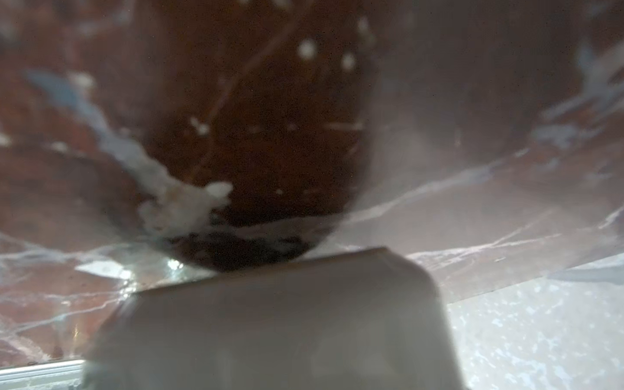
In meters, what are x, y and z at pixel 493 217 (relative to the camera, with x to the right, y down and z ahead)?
(0.062, 0.008, 0.110)

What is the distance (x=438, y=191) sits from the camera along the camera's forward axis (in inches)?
3.07

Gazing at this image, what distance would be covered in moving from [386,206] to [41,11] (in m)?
0.07

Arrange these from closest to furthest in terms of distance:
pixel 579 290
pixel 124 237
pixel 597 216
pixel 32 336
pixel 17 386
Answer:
1. pixel 124 237
2. pixel 32 336
3. pixel 597 216
4. pixel 17 386
5. pixel 579 290

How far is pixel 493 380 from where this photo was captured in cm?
41.4

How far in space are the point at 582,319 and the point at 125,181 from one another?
1.601 feet

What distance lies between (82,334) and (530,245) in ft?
0.74

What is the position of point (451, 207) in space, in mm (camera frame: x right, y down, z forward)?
(40, 4, 91)

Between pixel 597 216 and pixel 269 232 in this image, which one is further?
pixel 597 216

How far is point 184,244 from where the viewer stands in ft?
0.22

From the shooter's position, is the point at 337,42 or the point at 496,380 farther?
the point at 496,380

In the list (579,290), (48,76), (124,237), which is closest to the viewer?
(48,76)

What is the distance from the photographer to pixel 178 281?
89 mm

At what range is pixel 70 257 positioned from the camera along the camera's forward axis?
0.193 feet

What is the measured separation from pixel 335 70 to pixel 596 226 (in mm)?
189

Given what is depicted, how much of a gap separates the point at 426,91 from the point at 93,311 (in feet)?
0.39

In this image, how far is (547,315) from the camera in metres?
0.39

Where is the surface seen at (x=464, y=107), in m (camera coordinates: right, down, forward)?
(0.024, -0.013, 0.051)

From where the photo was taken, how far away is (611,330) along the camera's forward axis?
0.35 meters

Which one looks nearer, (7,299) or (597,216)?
(7,299)

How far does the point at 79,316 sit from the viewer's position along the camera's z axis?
0.09 metres

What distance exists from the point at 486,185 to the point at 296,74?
67mm

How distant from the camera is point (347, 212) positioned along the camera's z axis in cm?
7.5
